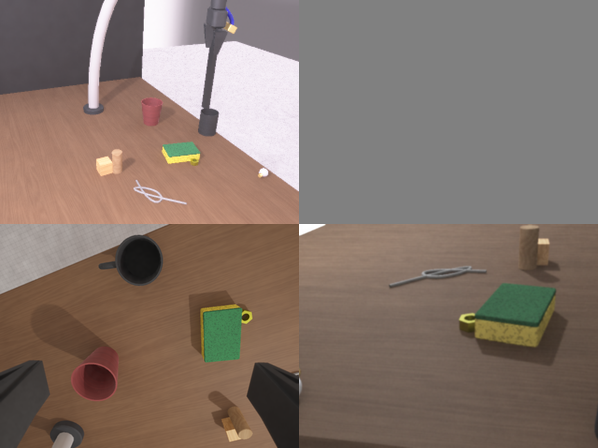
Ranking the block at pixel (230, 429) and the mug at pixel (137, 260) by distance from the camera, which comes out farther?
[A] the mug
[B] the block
B
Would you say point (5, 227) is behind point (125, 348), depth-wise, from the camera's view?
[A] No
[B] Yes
B
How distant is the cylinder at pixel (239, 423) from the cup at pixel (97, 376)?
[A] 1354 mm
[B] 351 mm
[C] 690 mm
B
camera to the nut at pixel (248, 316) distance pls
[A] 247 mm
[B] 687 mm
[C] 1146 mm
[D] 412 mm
D
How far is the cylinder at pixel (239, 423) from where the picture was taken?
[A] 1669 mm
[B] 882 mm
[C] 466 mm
C
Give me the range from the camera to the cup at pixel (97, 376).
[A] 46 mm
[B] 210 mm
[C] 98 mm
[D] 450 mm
D
